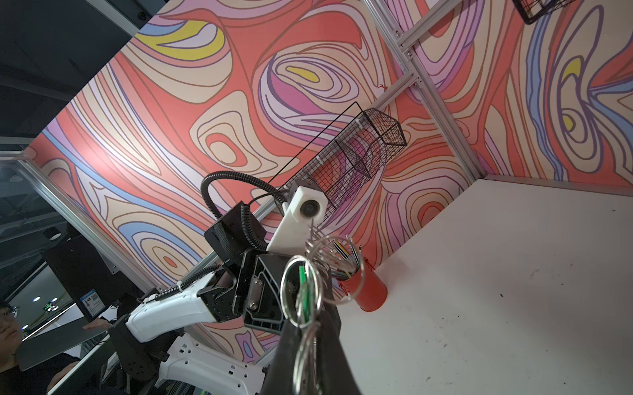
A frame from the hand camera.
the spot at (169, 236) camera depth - 69.8 cm
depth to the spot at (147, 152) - 65.7 cm
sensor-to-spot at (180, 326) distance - 35.3 cm
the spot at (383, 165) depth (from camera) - 72.1 cm
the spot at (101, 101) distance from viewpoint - 62.8 cm
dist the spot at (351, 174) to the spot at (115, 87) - 72.4 cm
